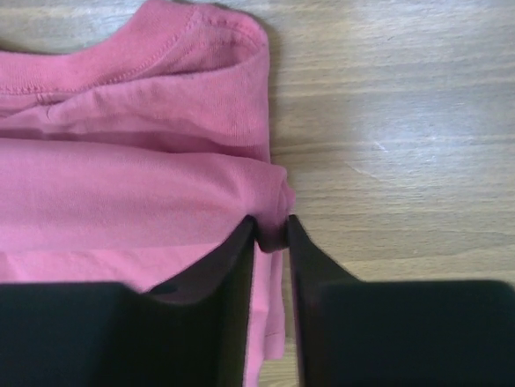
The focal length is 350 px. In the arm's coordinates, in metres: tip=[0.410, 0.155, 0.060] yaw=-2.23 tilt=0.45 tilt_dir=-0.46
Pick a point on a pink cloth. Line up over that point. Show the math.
Pink cloth: at (136, 155)
Where the gripper would land: (272, 219)
Error right in the picture: about -0.060 m
Error up in the picture: about 0.027 m
Picture right, in the arm's axes = (cos(yaw), sin(yaw)) = (cos(-2.23), sin(-2.23)) = (-0.612, -0.790)
Picture up, in the arm's axes = (-sin(yaw), cos(yaw)) = (0.790, -0.612)
Move = error right * picture right + error up * picture up = -0.060 * (-0.612, -0.790) + 0.027 * (0.790, -0.612) = (0.058, 0.031) m
Target = tip + move = (0.410, 0.155) + (0.058, 0.031) = (0.468, 0.186) m
Distance to move = sqrt(0.058^2 + 0.031^2) = 0.066 m
Lined up already (within 0.02 m)? 0.066 >= 0.02, so no
